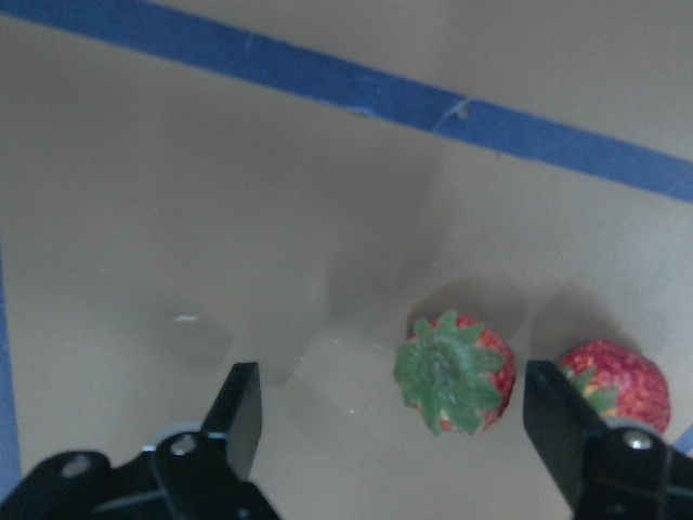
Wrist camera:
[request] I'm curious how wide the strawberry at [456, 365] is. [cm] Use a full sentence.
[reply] The real-world width of the strawberry at [456, 365] is close to 3 cm.
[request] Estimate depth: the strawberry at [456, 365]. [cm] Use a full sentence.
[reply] The depth of the strawberry at [456, 365] is 12 cm.
